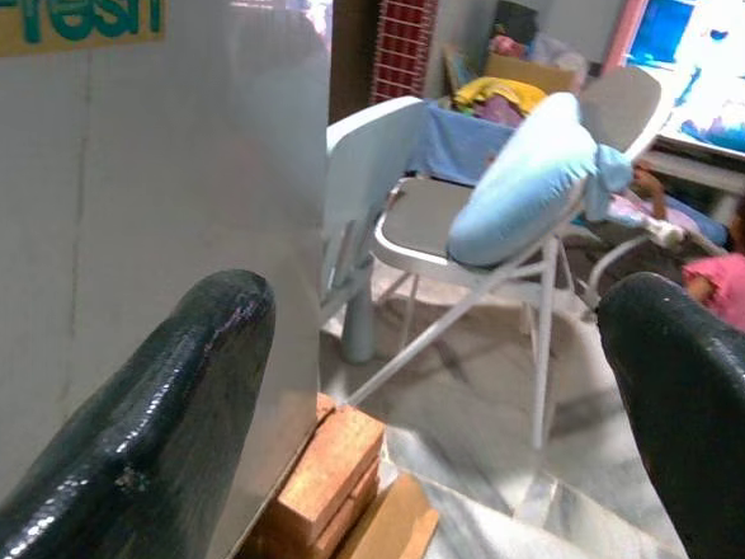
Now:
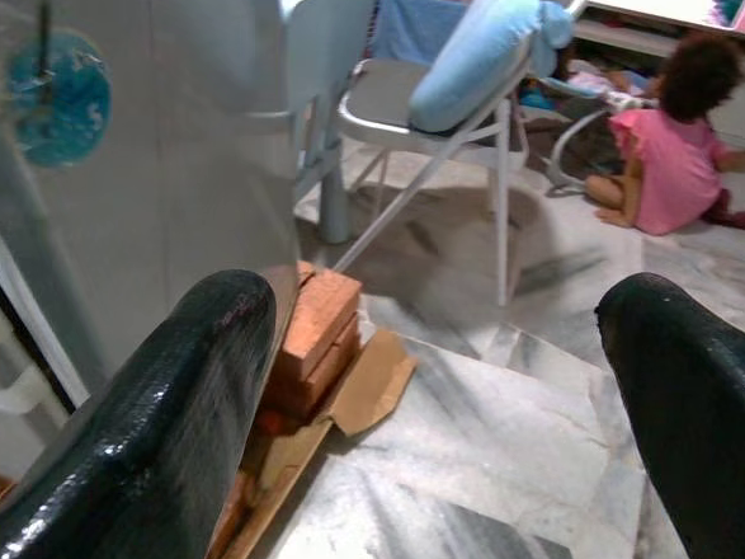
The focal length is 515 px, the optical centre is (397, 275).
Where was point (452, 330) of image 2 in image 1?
[481, 476]
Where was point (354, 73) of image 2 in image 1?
[392, 193]
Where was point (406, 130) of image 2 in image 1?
[444, 260]
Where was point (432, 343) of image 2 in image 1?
[458, 491]
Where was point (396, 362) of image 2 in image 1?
[417, 516]
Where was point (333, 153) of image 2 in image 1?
[363, 272]
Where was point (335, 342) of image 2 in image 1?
[351, 494]
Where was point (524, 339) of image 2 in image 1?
[563, 493]
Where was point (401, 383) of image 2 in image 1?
[422, 543]
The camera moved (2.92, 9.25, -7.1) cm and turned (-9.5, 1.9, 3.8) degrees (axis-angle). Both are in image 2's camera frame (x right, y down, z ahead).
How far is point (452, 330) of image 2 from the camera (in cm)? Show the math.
Match in image 1: (481, 476)
Lens distortion: small
Corrected for the turn = (481, 476) rotated by (9.5, -1.9, -3.8) degrees = (470, 377)
Shift in y = 377 - 330 = 47 px
Pixels from centre = 377 - 275 = 102 px
Depth = (focal length · move down - pixels from centre · move ahead) / shift = (515 · 9.25 - 102 · (-7.1)) / 47 = (4763.75 - (-724.2)) / 47 = 5487.95 / 47 = 116.8 cm
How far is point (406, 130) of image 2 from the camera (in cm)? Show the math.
Match in image 1: (444, 260)
Lens distortion: small
Corrected for the turn = (444, 260) rotated by (9.5, -1.9, -3.8) degrees = (424, 171)
Shift in y = 171 - 130 = 41 px
Pixels from centre = 171 - 275 = -104 px
Depth = (focal length · move down - pixels from centre · move ahead) / shift = (515 · 9.25 - (-104) · (-7.1)) / 41 = (4763.75 - 738.4) / 41 = 4025.35 / 41 = 98.2 cm
